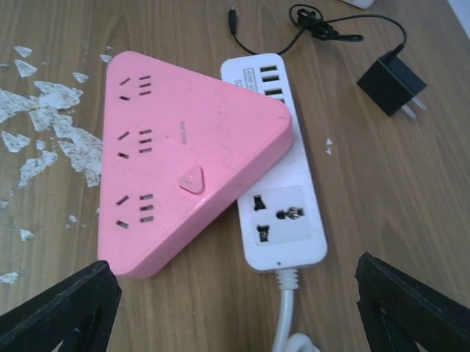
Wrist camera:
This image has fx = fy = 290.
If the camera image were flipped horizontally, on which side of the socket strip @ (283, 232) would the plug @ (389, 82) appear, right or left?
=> left
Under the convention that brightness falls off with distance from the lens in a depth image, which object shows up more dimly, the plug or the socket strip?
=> the plug
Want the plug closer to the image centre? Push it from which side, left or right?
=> right
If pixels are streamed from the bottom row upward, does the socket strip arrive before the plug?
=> yes
